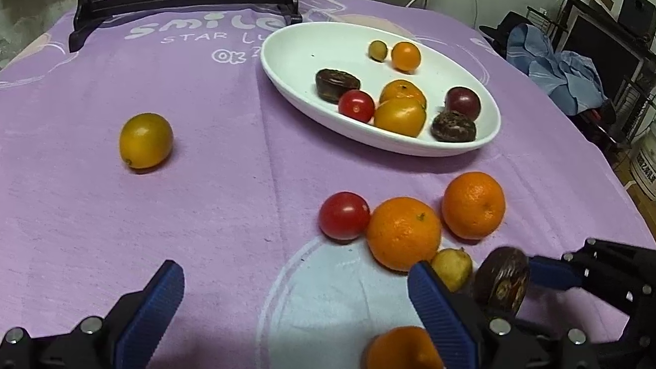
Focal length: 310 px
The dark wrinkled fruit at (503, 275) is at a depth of 12.4 centimeters.
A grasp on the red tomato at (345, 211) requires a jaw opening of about 2.7 centimeters.
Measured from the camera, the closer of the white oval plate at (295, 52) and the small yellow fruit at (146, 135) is the small yellow fruit.
